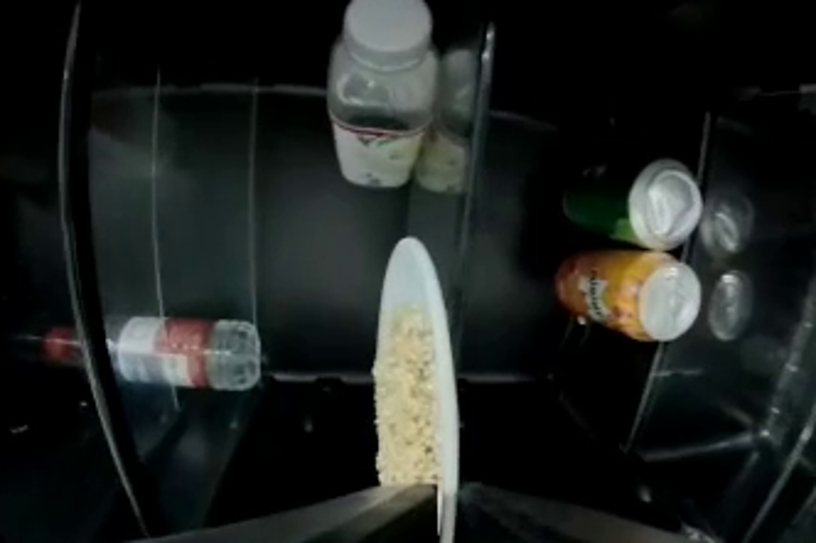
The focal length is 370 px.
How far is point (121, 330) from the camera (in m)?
0.287
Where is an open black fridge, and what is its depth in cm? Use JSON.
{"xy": [227, 187], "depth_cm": 31.3}
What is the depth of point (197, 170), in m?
0.303
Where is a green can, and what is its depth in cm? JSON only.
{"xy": [637, 202], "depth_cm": 25.3}
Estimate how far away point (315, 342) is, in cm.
35.7
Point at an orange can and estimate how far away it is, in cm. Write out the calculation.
Location: (627, 293)
Edge pixels: (624, 336), (631, 250)
Size in pixels = sqrt((631 - 624)^2 + (336 - 250)^2) = 86 px
Actual size: about 6.8 cm
Distance from the camera = focal length * actual size / size in pixels = 370 * 6.8 / 86 = 29.3 cm
